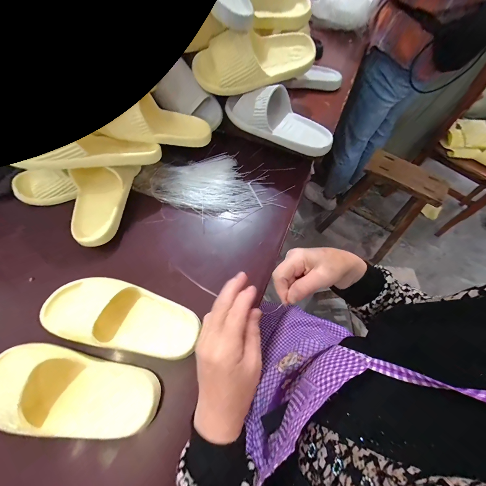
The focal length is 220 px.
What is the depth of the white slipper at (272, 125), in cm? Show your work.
Edges: (227, 99), (333, 141)
Physical span parallel to the image plane: about 24.9 cm
Apparent span = sqrt((333 - 227)^2 + (141 - 99)^2) = 114 px
Distance from the camera = focal length * physical span / apparent span = 220 * 24.9 / 114 = 48.1 cm
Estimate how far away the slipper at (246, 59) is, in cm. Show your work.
Edges: (192, 61), (314, 61)
Physical span parallel to the image plane: about 26.0 cm
Apparent span = 314 - 192 = 122 px
Distance from the camera = focal length * physical span / apparent span = 220 * 26.0 / 122 = 46.9 cm
